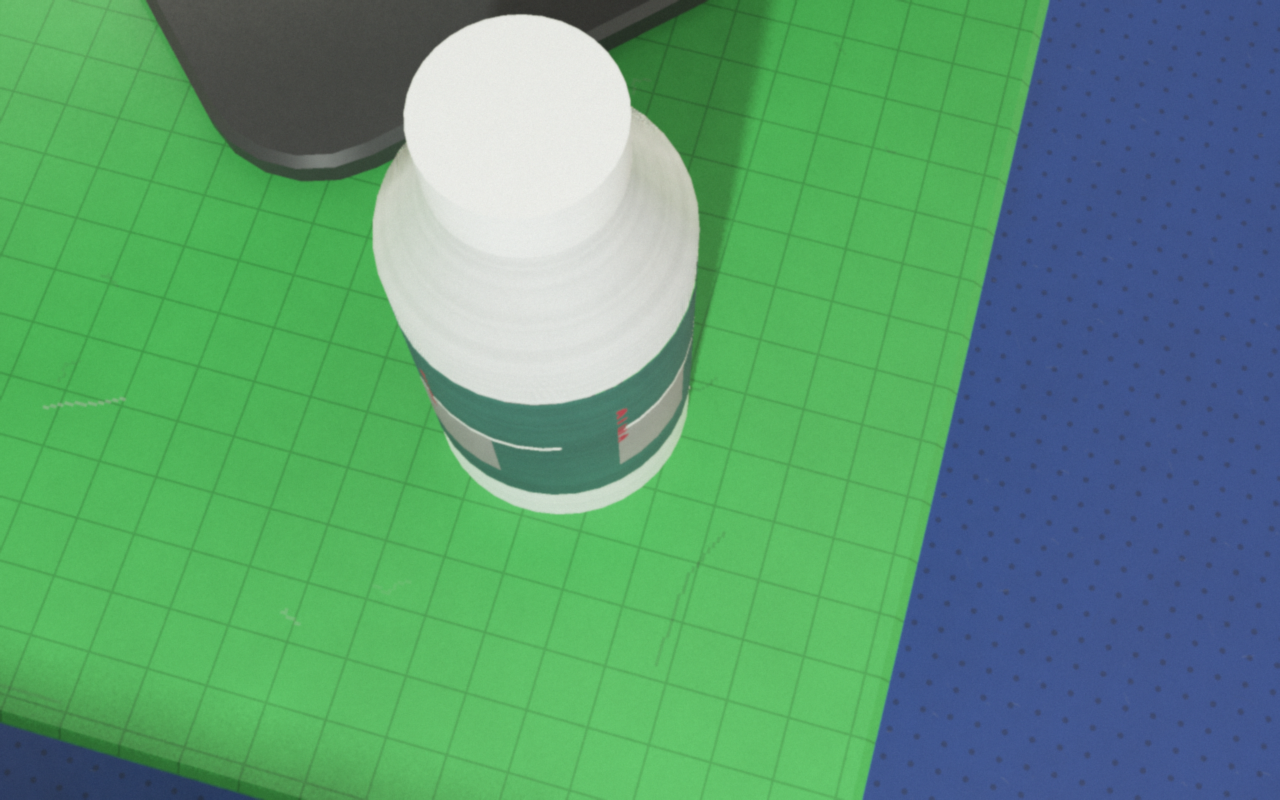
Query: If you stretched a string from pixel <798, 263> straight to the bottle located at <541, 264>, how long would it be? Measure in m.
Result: 0.119 metres
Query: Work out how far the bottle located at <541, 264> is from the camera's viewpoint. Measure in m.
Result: 0.230 metres
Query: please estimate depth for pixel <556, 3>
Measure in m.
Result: 0.347 metres
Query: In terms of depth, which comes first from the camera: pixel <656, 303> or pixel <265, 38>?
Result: Pixel <656, 303>
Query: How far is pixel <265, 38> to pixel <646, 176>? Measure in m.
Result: 0.139 metres
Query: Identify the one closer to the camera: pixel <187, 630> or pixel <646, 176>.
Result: Pixel <646, 176>
